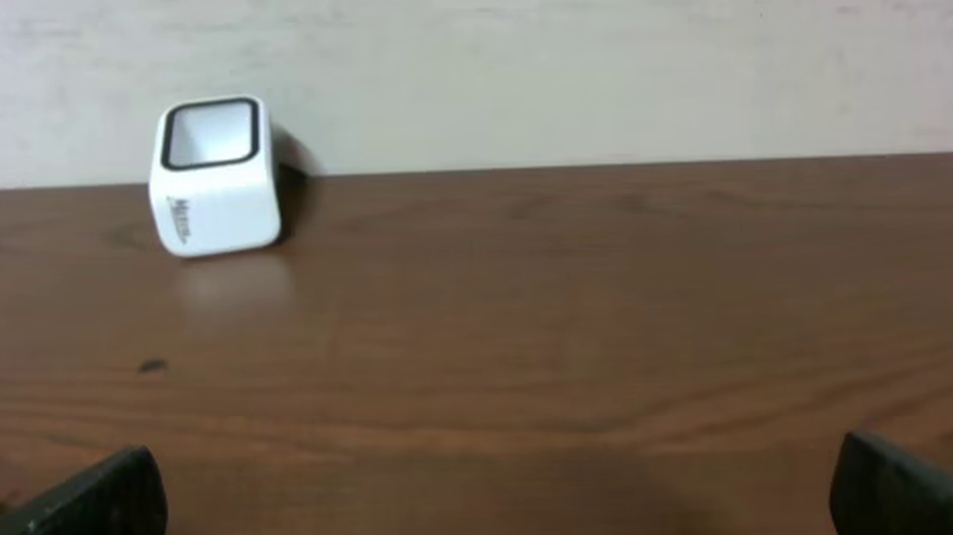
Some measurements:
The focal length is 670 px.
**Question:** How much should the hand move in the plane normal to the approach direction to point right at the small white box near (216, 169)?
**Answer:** The sideways and vertical offset from the gripper's axis to the small white box near (216, 169) is 195 millimetres left and 68 millimetres down.

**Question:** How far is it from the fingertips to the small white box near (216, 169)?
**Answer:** Measured from the fingertips, the small white box near (216, 169) is 435 millimetres away.

